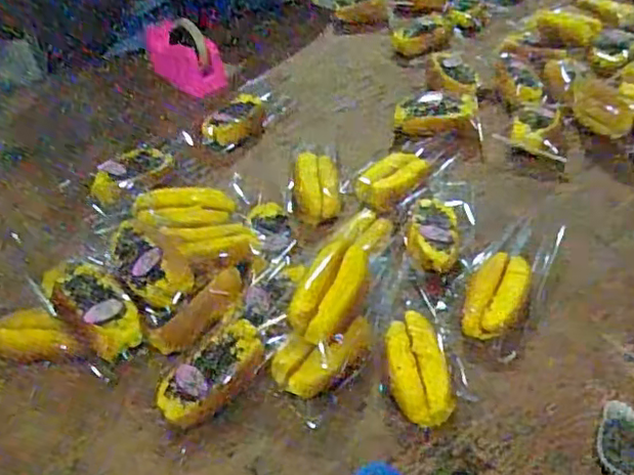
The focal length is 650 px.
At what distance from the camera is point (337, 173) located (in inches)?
36.56

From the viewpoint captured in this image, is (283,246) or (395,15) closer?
(283,246)

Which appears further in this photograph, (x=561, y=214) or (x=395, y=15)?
(x=395, y=15)

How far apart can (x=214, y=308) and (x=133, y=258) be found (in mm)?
115

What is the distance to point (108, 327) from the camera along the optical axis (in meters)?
0.724

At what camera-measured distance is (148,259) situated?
2.454 ft

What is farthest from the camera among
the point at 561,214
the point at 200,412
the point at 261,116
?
the point at 261,116

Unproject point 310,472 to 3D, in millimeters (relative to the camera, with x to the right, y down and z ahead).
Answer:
(-6, 234, 647)

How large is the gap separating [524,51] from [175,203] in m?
0.727

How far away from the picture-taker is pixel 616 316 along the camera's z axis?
0.761 m

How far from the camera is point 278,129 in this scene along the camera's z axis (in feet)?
3.603

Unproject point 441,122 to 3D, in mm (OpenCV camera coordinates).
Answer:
(194, -179, 1006)

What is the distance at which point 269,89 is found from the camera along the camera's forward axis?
118.9 cm

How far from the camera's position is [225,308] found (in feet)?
2.432

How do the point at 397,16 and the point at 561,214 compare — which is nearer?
the point at 561,214

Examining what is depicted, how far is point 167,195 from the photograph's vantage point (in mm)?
830

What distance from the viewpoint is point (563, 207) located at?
906 millimetres

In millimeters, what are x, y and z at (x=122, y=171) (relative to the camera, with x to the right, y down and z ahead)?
(-279, -95, 942)

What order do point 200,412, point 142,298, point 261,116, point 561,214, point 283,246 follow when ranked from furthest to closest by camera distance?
point 261,116 > point 561,214 > point 283,246 > point 142,298 > point 200,412

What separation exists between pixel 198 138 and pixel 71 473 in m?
0.561

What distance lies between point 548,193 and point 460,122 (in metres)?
0.178

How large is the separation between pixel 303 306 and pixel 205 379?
125mm

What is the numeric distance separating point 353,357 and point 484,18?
34.38 inches
